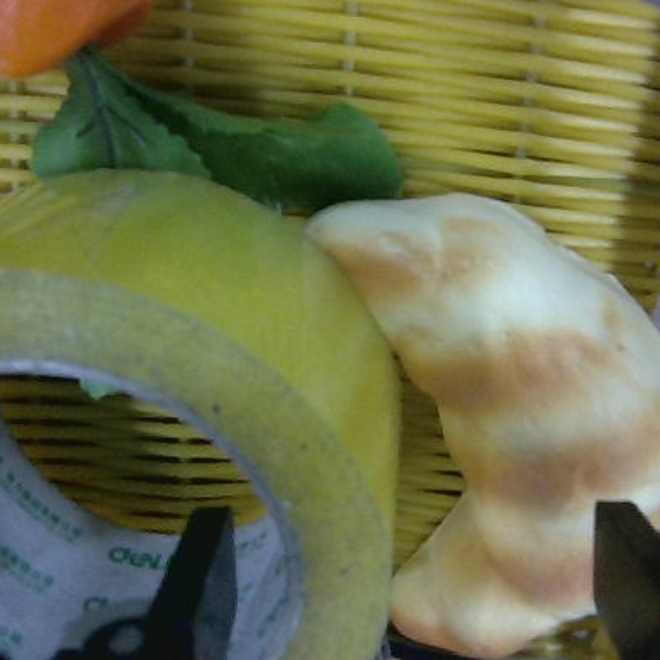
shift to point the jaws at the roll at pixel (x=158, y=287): left by 0.040 meters; up by 0.057 meters
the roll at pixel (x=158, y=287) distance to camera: 0.116 meters
